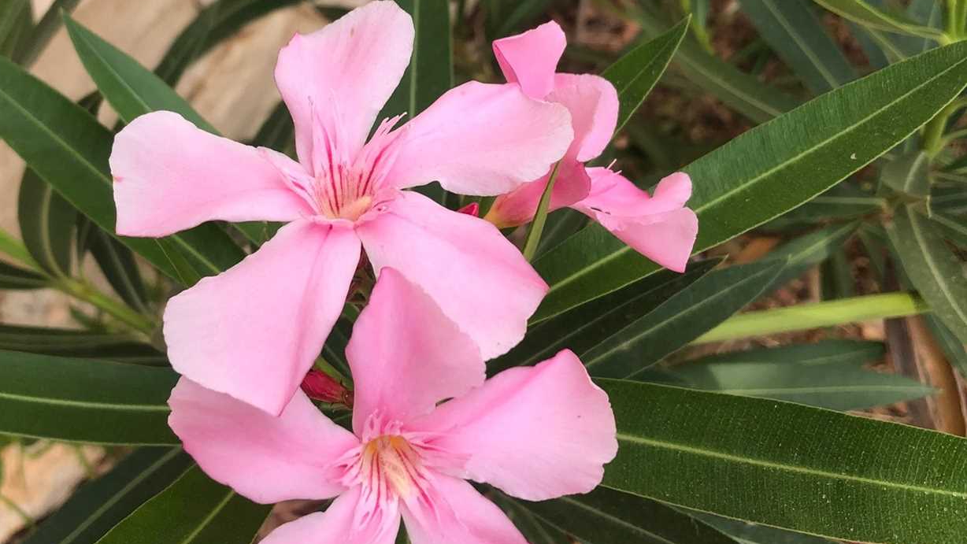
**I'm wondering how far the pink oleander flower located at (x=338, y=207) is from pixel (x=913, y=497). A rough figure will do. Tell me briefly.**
Best guess: 3 inches.

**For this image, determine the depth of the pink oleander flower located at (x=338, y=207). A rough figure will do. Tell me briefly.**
Approximately 7 inches.

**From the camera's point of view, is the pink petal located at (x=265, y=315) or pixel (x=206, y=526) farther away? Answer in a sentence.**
Pixel (x=206, y=526), it's more distant.

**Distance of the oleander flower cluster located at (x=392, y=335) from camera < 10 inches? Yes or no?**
yes

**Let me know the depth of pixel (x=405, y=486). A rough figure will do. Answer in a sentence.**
It's about 7 inches away.

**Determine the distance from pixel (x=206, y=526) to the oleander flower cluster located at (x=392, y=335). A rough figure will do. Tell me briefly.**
About 2 inches.

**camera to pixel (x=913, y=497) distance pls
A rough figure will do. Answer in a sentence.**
The depth is 7 inches.

